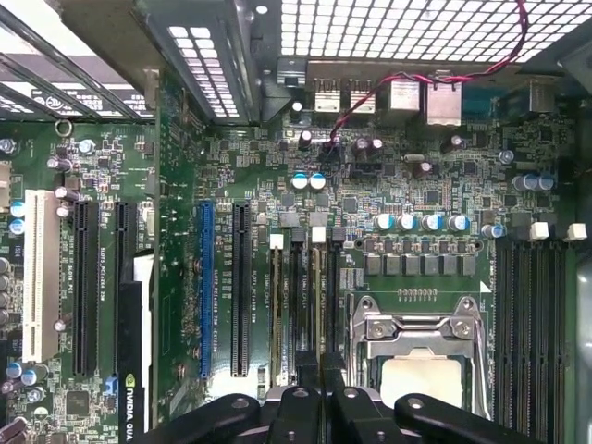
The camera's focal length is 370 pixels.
Operator: Tell me how far into the scene point (x=400, y=176) sits, measured from the camera. No need to be exact. Write numbers in words.
Robot: twenty centimetres
Operator: What's the camera's distance to point (x=390, y=171)? No need to be exact. Write numbers in words.
Robot: twenty centimetres
Operator: What distance separates point (x=413, y=157) from the camera? No need to be exact. Write numbers in words.
Robot: twenty centimetres
Operator: farther from camera: point (x=107, y=226) or point (x=75, y=51)?
Robot: point (x=107, y=226)
